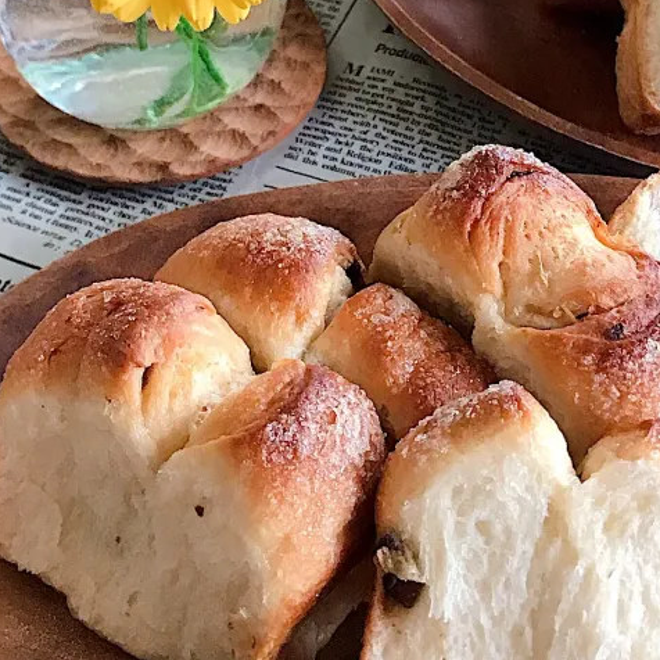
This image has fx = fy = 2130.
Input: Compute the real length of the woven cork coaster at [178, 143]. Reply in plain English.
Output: Lengthwise, the woven cork coaster at [178, 143] comes in at around 95 mm.
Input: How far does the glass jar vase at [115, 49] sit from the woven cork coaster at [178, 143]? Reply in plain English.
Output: The direct distance between the woven cork coaster at [178, 143] and the glass jar vase at [115, 49] works out to 34 mm.
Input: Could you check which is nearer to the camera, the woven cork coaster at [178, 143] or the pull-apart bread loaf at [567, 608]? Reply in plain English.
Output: Checking the woven cork coaster at [178, 143] against the pull-apart bread loaf at [567, 608], the one with less depth is the pull-apart bread loaf.
